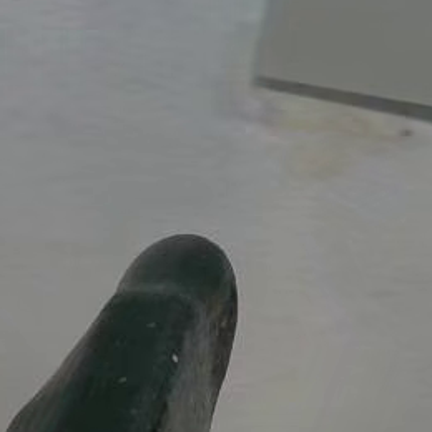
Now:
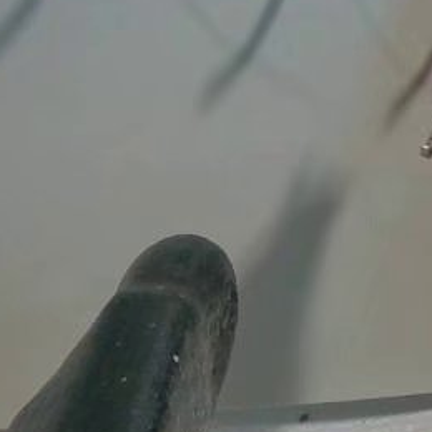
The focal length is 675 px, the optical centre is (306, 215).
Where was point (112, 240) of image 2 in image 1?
out of view
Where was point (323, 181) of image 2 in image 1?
out of view
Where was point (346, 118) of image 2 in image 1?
out of view
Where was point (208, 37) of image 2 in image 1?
out of view
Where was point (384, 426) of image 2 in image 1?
out of view
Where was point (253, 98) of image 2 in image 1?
out of view
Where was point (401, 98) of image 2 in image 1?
out of view
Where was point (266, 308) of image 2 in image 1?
out of view
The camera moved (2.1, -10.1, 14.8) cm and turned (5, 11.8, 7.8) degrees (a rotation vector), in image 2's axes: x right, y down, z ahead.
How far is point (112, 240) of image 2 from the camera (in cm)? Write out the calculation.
Same point in image 1: out of view, so can't triangulate
Estimated depth: about 20.0 cm
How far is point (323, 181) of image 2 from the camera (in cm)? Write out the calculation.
Same point in image 1: out of view, so can't triangulate
Estimated depth: about 22.3 cm
